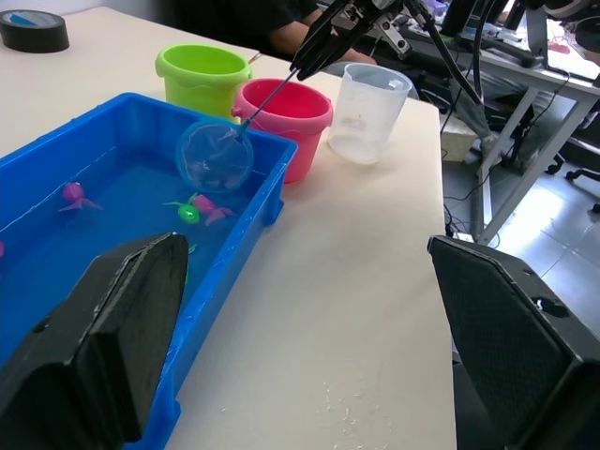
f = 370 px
How far is the spot at (340, 188) from where the picture was taken, in cm? Roughly is fine. Digits only. 43
Estimate the camera's range to the spot at (356, 162). Answer in cm. Roughly is fine. Digits only. 48
what is distance of the spot at (276, 327) to the camera
Answer in cm. Roughly is fine. Digits only. 27
How far off is the spot at (382, 138) from whoever took this picture, in cm? Roughly is fine. Digits only. 47
Determine whether the spot at (535, 333) is positioned at a distance of less than 10cm from the camera. Yes or no? Yes
